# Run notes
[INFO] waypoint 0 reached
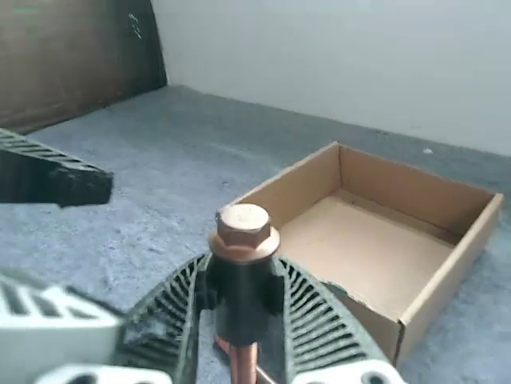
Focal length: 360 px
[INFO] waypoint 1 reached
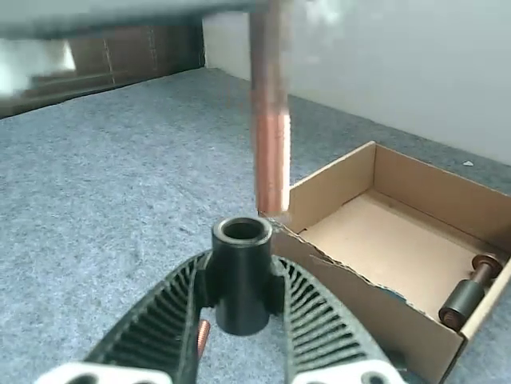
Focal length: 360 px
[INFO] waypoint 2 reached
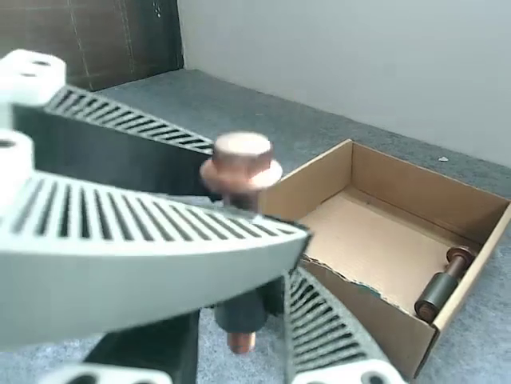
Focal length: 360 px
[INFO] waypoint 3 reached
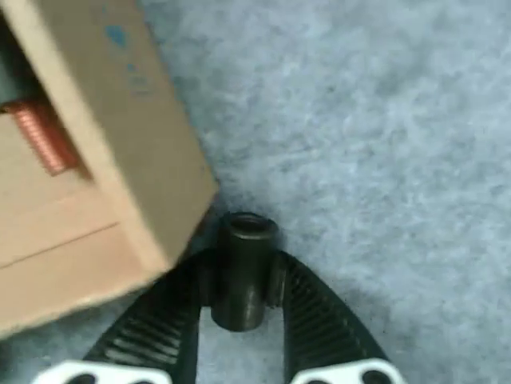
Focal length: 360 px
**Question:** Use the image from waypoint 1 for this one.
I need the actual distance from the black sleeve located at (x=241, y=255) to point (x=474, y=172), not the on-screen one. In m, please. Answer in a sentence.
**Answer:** The distance is about 0.387 meters.

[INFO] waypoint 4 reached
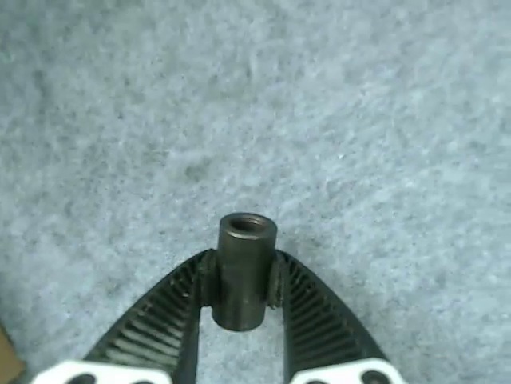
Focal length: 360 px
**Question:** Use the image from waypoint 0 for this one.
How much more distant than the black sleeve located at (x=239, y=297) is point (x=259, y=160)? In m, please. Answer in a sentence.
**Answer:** Point (x=259, y=160) is farther by 0.345 meters.

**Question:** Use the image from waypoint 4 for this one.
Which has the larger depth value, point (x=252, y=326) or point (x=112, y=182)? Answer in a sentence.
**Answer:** I think point (x=112, y=182).

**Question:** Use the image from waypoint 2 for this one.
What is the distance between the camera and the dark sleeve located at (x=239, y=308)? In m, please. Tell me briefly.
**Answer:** Close to 0.110 meters.

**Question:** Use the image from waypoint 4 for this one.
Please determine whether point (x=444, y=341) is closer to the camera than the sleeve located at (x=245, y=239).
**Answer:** No

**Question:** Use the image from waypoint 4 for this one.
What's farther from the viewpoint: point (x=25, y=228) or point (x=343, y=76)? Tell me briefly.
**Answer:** Point (x=25, y=228), by depth.

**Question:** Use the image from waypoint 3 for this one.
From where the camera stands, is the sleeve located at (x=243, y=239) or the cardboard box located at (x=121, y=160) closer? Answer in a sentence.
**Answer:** I'd say the cardboard box.

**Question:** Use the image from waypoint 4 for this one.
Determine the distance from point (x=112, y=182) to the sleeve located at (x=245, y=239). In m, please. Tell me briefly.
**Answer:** Best guess: 0.070 meters.

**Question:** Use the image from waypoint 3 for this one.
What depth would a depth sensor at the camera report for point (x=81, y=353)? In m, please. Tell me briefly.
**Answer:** Close to 0.140 meters.

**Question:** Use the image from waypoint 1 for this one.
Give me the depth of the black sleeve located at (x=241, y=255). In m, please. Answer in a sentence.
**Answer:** It's roughly 0.104 meters from the lens.

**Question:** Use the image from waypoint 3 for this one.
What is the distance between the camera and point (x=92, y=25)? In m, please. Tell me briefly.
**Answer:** Depth: 0.068 meters.

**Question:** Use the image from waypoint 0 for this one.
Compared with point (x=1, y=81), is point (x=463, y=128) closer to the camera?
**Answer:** Yes

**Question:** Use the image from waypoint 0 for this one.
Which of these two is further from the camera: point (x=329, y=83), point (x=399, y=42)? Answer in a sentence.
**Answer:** Point (x=329, y=83) is deeper.

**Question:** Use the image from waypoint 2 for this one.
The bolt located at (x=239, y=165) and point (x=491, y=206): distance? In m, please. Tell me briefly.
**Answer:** Approximately 0.278 meters.

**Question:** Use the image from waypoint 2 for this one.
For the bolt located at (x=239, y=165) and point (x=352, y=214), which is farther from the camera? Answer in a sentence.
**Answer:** Point (x=352, y=214) sits farther back.

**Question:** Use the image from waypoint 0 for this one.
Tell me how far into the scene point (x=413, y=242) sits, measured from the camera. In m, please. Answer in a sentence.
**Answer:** It's 0.302 meters away.

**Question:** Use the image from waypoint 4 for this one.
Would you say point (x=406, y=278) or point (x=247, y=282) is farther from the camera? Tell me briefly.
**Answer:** point (x=406, y=278)

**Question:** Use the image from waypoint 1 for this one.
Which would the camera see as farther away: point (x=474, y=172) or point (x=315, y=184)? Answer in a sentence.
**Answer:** Point (x=474, y=172) is deeper.

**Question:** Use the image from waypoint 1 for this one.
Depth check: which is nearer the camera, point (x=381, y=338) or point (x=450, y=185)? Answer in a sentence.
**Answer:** That would be point (x=381, y=338).

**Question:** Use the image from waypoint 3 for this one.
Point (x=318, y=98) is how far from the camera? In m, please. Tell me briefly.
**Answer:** Depth: 0.102 meters.

